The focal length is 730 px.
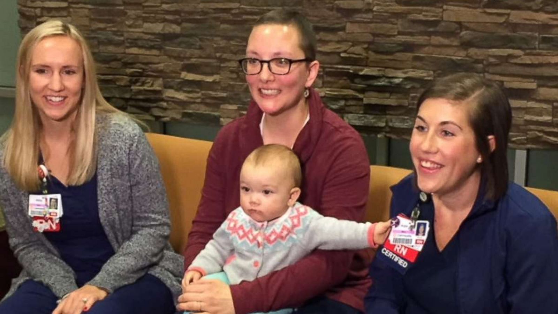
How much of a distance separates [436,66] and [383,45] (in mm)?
236

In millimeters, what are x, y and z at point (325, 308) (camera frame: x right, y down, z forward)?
(151, 497, 2389)

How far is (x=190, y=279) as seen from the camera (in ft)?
7.64

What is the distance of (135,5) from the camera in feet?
11.8

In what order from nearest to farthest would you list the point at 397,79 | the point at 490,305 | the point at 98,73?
the point at 490,305, the point at 397,79, the point at 98,73

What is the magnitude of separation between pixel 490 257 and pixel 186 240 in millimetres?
1539

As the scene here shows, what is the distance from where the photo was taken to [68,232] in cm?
279

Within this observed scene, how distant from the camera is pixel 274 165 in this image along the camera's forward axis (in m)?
2.24

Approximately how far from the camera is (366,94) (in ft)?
10.1

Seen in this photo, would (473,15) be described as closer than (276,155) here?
No

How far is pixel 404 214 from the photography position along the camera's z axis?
2.22 m

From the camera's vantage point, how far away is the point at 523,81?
108 inches

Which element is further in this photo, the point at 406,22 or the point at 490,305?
the point at 406,22

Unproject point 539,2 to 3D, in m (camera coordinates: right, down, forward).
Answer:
(0.95, -0.56, 2.66)

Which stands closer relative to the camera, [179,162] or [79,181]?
[79,181]

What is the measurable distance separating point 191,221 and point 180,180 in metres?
0.19

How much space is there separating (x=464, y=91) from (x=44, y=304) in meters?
1.68

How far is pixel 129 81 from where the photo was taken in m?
3.71

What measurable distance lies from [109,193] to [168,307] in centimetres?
48

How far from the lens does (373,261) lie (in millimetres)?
2330

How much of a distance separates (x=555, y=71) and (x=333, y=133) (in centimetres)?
90

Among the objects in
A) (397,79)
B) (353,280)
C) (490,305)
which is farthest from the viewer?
(397,79)

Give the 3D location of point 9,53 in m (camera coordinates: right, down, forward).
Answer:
(-1.51, -0.58, 4.11)
